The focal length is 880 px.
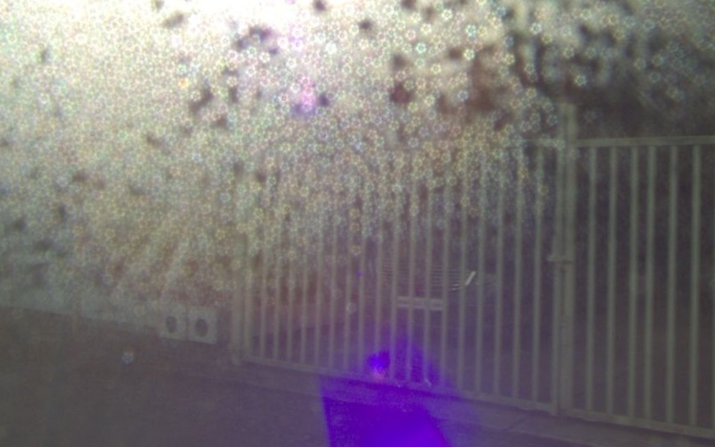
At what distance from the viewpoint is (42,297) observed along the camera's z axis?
9.91 m

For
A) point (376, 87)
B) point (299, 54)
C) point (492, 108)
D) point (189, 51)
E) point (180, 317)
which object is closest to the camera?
point (180, 317)

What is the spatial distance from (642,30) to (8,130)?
1097 centimetres

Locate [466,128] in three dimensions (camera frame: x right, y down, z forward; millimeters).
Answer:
(2664, -2265, 21663)

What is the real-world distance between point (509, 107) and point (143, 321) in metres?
14.1

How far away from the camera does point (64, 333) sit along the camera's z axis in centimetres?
881

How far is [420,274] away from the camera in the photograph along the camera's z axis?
21.5ft

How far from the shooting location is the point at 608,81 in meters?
19.8

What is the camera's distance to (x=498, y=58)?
59.8 ft

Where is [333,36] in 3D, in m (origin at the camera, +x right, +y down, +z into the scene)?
(-0.47, -3.48, 16.78)

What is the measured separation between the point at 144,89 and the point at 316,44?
4.51 meters

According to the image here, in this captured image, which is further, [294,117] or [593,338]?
[294,117]

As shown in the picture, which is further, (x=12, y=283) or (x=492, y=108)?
(x=492, y=108)

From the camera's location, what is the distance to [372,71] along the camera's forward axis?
18.0m

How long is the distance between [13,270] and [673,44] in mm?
12097

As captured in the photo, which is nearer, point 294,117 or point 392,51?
point 294,117

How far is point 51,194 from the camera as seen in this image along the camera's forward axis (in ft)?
38.3

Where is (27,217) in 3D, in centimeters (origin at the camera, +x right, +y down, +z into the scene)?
(-434, -7, 1138)

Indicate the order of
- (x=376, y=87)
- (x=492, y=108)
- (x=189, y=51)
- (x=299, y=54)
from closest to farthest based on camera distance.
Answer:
(x=189, y=51) < (x=299, y=54) < (x=376, y=87) < (x=492, y=108)

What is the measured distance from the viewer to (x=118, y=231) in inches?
405

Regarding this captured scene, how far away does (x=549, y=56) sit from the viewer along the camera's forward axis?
57.8 feet

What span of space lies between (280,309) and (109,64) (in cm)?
552

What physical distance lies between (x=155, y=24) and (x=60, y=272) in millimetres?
4716
